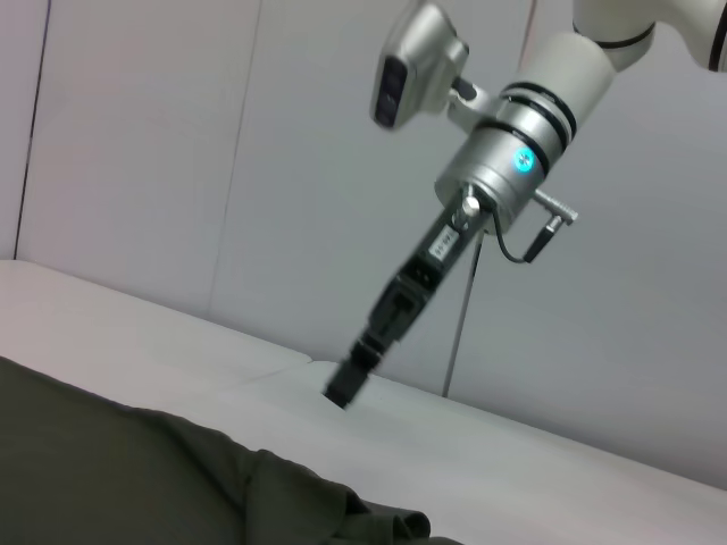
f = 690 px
Q: Which one is closer up, the plain grey wall seen at (169, 169) or the cloth seen at (114, 476)?
A: The cloth is closer.
Q: how far away is the plain grey wall seen at (169, 169) from the spot at pixel (223, 321)
A: Somewhere around 237 millimetres.
Q: Are the camera and the spot at pixel (329, 48) separated by more than 600 millimetres?
A: Yes.
Q: From where this photo was taken, how far away is the spot at pixel (659, 396)?
A: Its depth is about 768 millimetres.
Q: Which of the spot at pixel (43, 358) and the spot at pixel (117, 184) is the camera farther from?
A: The spot at pixel (117, 184) is farther.
Q: Quick one: depth of the spot at pixel (223, 321)?
A: Maybe 1001 millimetres.
Q: Compare the depth of the spot at pixel (81, 486) and the spot at pixel (684, 73). Which is farther?
A: The spot at pixel (684, 73) is the farther one.
Q: What's the distance between the spot at pixel (659, 396) and the cloth seen at (114, 476)?
A: Estimated: 575 millimetres.
